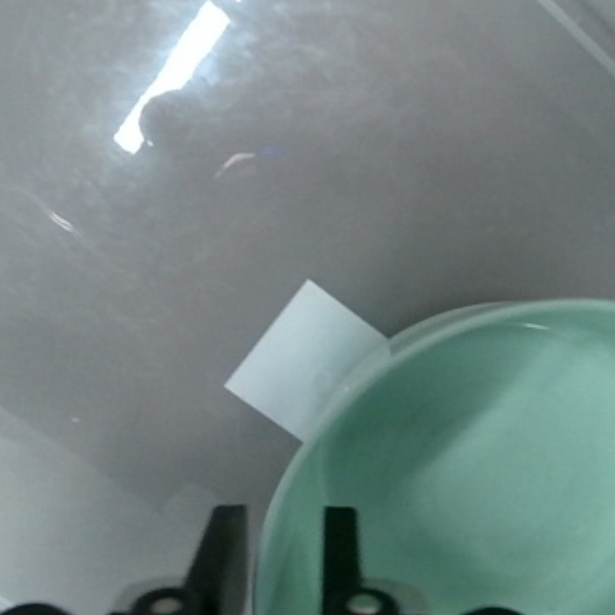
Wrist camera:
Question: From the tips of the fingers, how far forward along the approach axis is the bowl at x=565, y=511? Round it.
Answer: Estimated 3 cm.

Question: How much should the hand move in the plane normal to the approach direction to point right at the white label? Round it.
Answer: Shift 0 cm right and 4 cm up.

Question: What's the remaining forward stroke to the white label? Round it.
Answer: Roughly 2 cm ahead of the tips.

